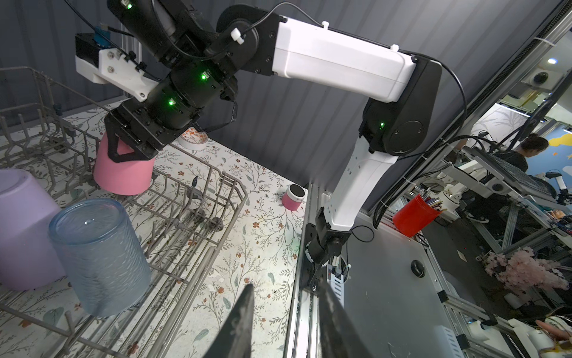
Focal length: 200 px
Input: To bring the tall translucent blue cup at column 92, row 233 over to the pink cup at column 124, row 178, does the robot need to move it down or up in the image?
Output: up
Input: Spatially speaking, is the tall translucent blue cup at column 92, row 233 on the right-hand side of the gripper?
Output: no
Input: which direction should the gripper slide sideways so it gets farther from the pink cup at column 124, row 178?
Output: right
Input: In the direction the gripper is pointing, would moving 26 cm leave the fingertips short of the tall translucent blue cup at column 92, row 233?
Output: no
